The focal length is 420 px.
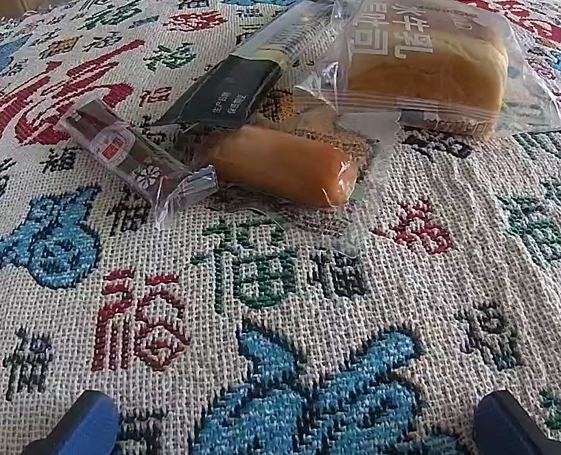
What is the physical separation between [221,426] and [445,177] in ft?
0.415

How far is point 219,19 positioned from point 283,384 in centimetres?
27.4

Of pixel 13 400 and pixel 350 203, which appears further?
pixel 350 203

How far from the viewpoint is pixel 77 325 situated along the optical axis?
124 mm

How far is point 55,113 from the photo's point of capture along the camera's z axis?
212 mm

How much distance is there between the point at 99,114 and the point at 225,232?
0.300ft

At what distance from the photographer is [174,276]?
0.136 m

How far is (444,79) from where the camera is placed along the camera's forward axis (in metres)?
0.158

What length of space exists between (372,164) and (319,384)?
0.094m

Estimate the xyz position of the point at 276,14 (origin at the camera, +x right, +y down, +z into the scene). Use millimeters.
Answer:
(-4, -165, 296)

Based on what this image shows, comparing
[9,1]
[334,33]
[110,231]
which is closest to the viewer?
[110,231]

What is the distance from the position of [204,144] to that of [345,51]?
0.069 metres

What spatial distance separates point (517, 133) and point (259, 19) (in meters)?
0.199

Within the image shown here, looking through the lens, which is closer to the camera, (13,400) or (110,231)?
(13,400)

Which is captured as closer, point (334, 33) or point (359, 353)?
point (359, 353)

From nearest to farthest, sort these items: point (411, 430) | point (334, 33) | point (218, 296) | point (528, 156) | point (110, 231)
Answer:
point (411, 430), point (218, 296), point (110, 231), point (528, 156), point (334, 33)

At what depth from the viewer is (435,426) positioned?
98 mm

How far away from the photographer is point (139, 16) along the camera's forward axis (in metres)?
0.316

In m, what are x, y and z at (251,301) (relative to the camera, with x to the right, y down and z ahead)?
(-0.009, 0.023, 0.128)

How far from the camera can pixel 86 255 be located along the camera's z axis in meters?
0.143

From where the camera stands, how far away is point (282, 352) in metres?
0.116

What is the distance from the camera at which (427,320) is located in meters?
0.121

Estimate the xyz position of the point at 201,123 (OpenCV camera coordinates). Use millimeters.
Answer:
(-31, -42, 162)
